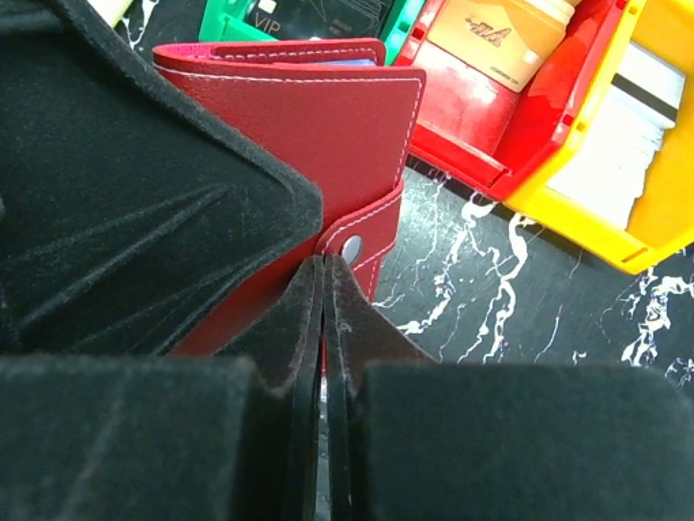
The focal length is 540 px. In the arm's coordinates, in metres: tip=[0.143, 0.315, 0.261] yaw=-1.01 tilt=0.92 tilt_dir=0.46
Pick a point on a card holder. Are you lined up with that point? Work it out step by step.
Card holder: pixel (336, 119)
Going straight down, the gripper lands at: (286, 244)
Offset right in the picture ≈ 0.001 m
Offset up in the picture ≈ 0.039 m
Picture right, in the arm's axes = (cos(yaw), sin(yaw)) = (cos(-1.01), sin(-1.01)) = (0.532, -0.847)
Picture up, in the arm's axes = (-sin(yaw), cos(yaw)) = (0.847, 0.532)
Move = offset right × picture right + offset up × picture up = 0.001 × (0.532, -0.847) + 0.039 × (0.847, 0.532) = (0.034, 0.020) m
Target = tip + move = (0.143, 0.315) + (0.034, 0.020) = (0.177, 0.335) m
Length of the move = √(0.034² + 0.020²) = 0.039 m
Lined up (within 0.02 m)? 0.039 ≥ 0.02, so no
